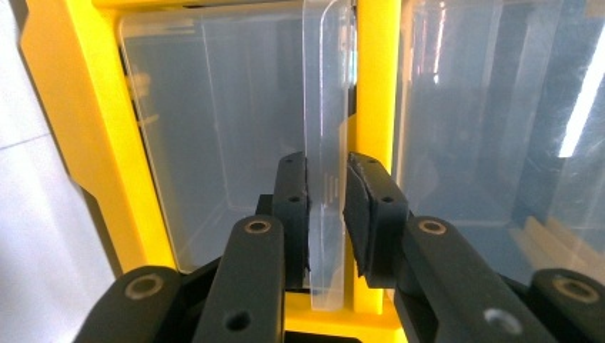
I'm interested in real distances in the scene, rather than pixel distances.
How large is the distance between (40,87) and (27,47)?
1.2cm

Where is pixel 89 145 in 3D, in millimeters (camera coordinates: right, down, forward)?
(-76, -9, 109)

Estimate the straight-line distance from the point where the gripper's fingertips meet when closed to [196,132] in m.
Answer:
0.055

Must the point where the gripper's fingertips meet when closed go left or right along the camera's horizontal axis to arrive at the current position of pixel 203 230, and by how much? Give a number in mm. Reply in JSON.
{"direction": "left", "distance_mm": 52}

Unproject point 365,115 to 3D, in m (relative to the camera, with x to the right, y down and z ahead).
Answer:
(0.019, -0.016, 0.091)

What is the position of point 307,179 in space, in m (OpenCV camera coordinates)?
(0.002, 0.002, 0.089)

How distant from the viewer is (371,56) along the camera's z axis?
0.292 ft

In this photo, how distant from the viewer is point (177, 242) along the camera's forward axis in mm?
137

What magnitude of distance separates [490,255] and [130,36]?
0.645ft

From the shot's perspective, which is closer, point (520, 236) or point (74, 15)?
point (74, 15)

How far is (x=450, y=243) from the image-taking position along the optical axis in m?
0.065

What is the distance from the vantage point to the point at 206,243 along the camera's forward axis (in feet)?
0.436

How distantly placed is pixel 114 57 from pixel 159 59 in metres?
0.014

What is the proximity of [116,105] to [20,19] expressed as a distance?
38mm

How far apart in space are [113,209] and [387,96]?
4.29 inches

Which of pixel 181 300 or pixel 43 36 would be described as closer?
pixel 181 300

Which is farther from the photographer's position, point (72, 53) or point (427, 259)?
point (72, 53)

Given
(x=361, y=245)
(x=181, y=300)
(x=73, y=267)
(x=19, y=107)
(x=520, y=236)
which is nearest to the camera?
(x=181, y=300)

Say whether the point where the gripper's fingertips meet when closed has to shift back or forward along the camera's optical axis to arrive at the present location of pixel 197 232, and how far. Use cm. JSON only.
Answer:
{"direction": "forward", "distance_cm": 2.3}

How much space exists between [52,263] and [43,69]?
69mm

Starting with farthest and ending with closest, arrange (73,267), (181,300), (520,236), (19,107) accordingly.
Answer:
(520,236) → (73,267) → (19,107) → (181,300)

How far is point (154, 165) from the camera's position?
4.87 inches

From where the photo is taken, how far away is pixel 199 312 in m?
0.060

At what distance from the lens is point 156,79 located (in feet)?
0.367

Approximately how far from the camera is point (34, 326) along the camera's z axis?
0.354ft

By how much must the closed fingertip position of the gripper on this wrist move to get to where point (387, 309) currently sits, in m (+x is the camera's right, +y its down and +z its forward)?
(0.026, 0.050, 0.014)

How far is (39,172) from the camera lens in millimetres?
107
